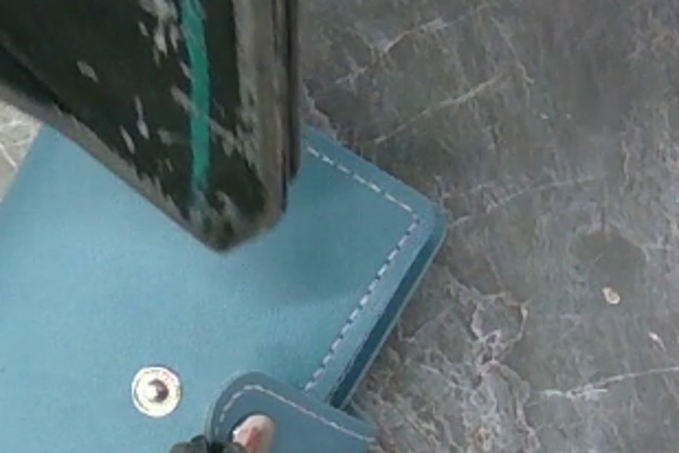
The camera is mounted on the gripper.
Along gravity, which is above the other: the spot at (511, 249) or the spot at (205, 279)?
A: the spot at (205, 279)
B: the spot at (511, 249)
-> A
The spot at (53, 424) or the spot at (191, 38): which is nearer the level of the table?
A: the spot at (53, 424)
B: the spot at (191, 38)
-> A
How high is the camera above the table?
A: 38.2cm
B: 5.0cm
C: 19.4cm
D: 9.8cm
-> C
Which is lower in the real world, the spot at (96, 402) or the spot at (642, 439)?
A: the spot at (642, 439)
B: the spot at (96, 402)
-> A
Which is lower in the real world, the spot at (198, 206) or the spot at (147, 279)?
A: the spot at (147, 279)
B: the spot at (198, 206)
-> A
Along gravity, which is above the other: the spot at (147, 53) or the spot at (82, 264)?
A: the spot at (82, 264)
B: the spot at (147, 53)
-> B
